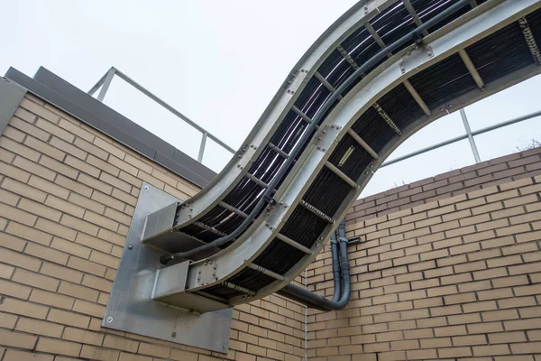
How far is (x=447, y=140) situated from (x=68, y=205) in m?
3.80

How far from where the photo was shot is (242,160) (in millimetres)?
2898

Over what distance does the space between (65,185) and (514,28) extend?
309cm

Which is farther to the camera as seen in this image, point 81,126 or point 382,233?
point 382,233

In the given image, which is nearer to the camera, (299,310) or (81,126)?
(81,126)

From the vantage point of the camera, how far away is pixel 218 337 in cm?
334

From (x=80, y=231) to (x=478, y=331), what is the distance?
3264 millimetres

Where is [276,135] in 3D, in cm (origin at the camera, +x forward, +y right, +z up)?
(290, 4, 34)

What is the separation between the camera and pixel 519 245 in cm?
333

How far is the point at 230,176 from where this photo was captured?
114 inches

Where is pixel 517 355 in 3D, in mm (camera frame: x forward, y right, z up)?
(2982, 1911, -1352)

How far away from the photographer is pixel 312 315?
4395mm

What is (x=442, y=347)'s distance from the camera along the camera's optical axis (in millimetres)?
3363

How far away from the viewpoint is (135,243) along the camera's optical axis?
3.08m

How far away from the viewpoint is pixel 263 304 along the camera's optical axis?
156 inches

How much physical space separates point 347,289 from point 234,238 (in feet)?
5.44

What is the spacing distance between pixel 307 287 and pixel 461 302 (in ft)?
5.70

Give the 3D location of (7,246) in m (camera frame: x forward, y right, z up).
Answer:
(2.37, -1.61, -0.41)

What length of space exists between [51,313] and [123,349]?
0.57 metres

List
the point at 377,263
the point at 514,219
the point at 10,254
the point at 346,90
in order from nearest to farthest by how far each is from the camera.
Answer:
the point at 10,254
the point at 346,90
the point at 514,219
the point at 377,263

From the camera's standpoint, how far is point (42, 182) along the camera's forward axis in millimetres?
2654

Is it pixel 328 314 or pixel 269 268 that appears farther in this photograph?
pixel 328 314

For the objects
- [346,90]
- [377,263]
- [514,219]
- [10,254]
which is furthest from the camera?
[377,263]
